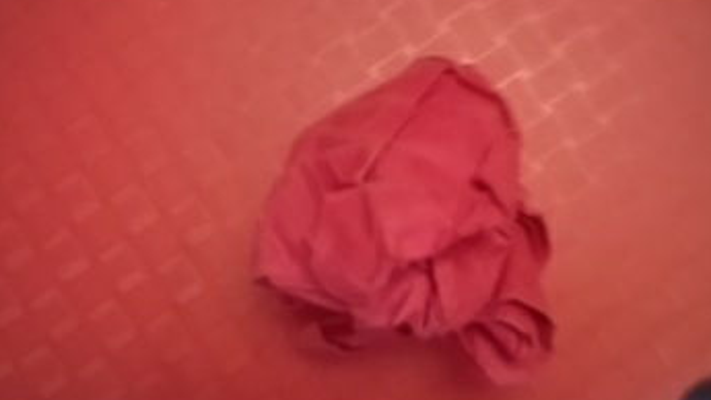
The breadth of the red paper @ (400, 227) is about 4.6 centimetres.
